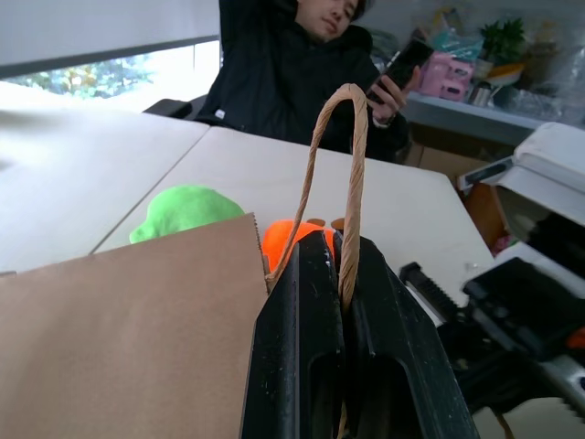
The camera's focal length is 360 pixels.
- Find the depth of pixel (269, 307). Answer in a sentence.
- The range from the camera to pixel (269, 307) is 6.6 cm.
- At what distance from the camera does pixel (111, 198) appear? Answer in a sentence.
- From the lens, pixel (111, 198) is about 38.4 cm away.
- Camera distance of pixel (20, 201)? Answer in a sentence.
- From where the picture was taken, pixel (20, 201) is about 35.0 cm away.
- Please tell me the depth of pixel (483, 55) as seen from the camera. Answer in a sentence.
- Relative to the camera, pixel (483, 55) sits at a depth of 131.7 cm.
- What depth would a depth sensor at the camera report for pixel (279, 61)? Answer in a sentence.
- The distance from the camera to pixel (279, 61) comes out to 88.5 cm.
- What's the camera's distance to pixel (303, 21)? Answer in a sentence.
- The depth of pixel (303, 21) is 97.6 cm.
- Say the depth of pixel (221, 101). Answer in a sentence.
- Looking through the camera, pixel (221, 101) is about 90.3 cm away.
